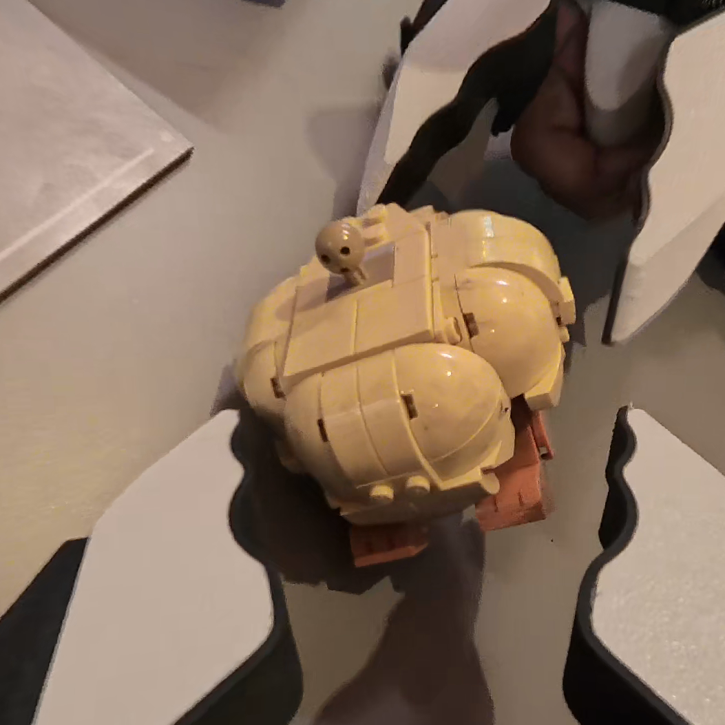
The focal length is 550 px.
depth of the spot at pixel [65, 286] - 15 cm.
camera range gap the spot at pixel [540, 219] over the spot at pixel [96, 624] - 20 cm.
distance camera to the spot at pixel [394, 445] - 11 cm.
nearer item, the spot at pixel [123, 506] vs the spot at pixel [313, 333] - The spot at pixel [123, 506].
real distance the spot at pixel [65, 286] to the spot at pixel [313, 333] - 7 cm.
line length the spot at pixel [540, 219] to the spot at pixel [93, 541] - 24 cm.
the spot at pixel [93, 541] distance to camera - 9 cm.
